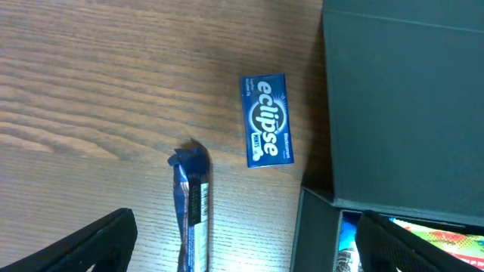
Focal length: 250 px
From the camera's view, does putting your hand on the right side of the Oreo packet at (189, 162) and pushing move the Oreo packet at (189, 162) toward the small blue packet at (262, 88)?
No
To reach the Oreo packet at (189, 162) starting at the small blue packet at (262, 88), which would be the wrong way to move in the image, left or right?
Right
Printing this photo line by line beginning at the top, would the small blue packet at (262, 88) start printing later than the Oreo packet at (189, 162)?
No
